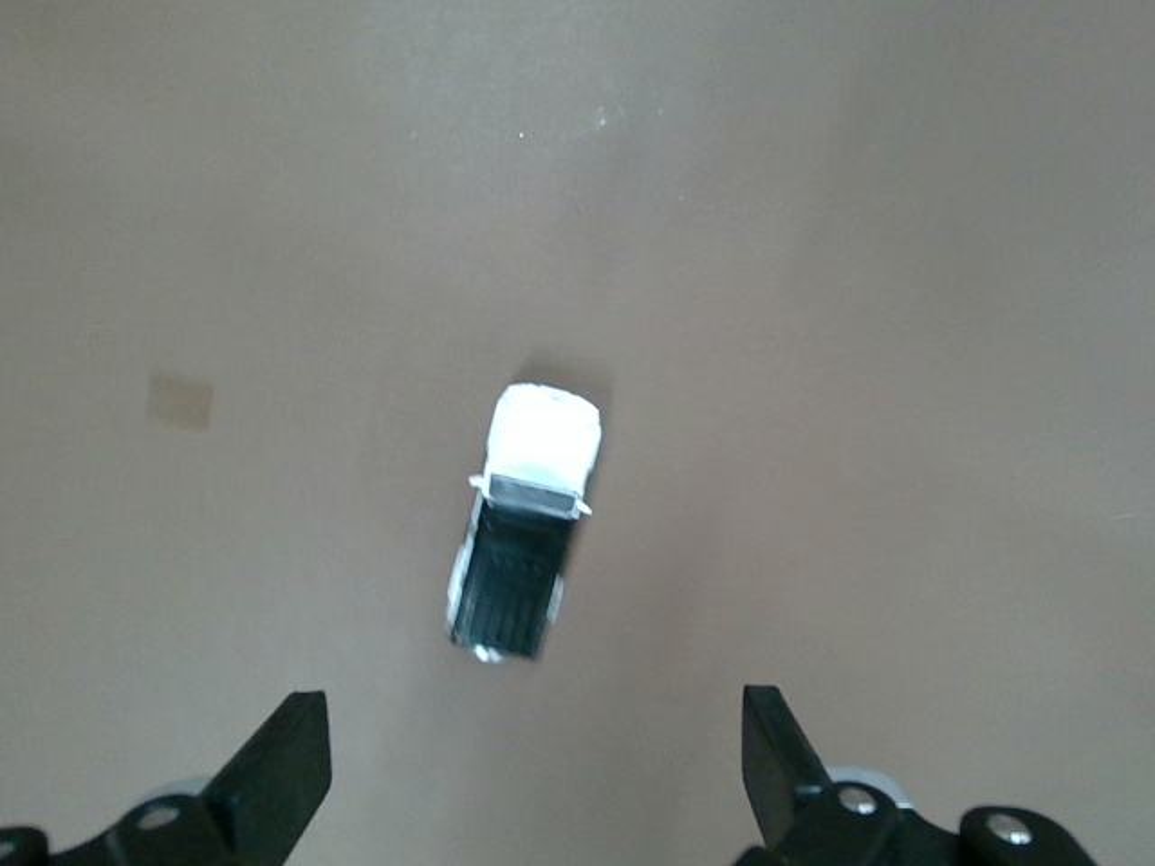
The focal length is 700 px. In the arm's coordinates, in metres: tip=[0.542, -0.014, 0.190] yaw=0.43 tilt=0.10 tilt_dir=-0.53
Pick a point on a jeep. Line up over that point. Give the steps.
Jeep: at (524, 525)
Spot straight below the gripper: (540, 513)
Error right in the image: about -0.007 m
Error up in the image: about -0.006 m
Image right, in the arm's axes = (cos(yaw), sin(yaw)) = (cos(0.43), sin(0.43)) = (0.909, 0.417)
Image up, in the arm's axes = (-sin(yaw), cos(yaw)) = (-0.417, 0.909)
Move = error right * image right + error up * image up = -0.007 * (0.909, 0.417) + (-0.006) * (-0.417, 0.909) = (-0.004, -0.008) m
Goal = tip + move = (0.542, -0.014) + (-0.004, -0.008) = (0.538, -0.022) m
Distance to move = sqrt((-0.004)^2 + (-0.008)^2) = 0.009 m
Already lined up (within 0.02 m)? 0.009 < 0.02, so yes
